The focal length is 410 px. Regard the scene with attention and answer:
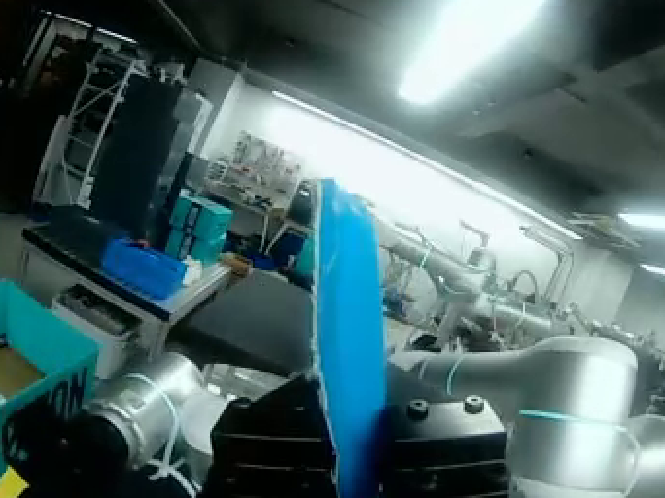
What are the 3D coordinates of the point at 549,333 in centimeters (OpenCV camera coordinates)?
(94.0, 39.3, 160.5)

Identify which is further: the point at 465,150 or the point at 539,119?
the point at 465,150

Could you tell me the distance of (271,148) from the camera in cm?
558.3

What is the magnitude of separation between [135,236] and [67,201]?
226.5 cm

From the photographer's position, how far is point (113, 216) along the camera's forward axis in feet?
5.441

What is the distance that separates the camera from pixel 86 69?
10.275 ft

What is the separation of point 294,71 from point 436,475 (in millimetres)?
5568

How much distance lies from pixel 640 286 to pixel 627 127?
10.321 ft

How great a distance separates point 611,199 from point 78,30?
6550mm

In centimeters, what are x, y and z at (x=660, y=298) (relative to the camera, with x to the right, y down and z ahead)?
(456.8, 83.4, 442.6)

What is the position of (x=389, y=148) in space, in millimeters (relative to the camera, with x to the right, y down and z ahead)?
(775, -1359, 5437)

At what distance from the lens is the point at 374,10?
320.0cm

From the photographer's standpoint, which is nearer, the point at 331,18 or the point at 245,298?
the point at 245,298

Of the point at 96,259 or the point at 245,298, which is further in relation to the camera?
the point at 245,298

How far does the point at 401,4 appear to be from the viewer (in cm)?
290.4

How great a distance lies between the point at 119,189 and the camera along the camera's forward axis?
1.663 metres

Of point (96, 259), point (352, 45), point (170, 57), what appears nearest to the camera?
point (96, 259)

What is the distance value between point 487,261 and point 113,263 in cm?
134.8

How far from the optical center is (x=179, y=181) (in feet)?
6.177

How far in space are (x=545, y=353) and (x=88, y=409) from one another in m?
0.481

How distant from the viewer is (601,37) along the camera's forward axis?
76.16 inches

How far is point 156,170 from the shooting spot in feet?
5.398

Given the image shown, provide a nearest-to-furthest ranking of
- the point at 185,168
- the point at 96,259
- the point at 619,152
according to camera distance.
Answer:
the point at 96,259
the point at 185,168
the point at 619,152
